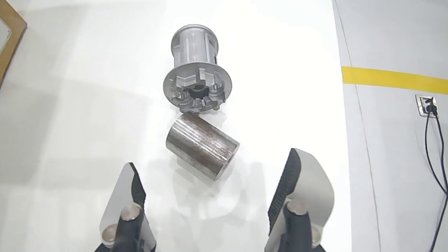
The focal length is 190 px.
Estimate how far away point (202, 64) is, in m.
0.142
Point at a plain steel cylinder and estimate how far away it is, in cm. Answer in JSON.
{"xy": [193, 139], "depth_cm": 14.5}
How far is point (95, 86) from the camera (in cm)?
20.3
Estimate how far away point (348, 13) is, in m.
1.053
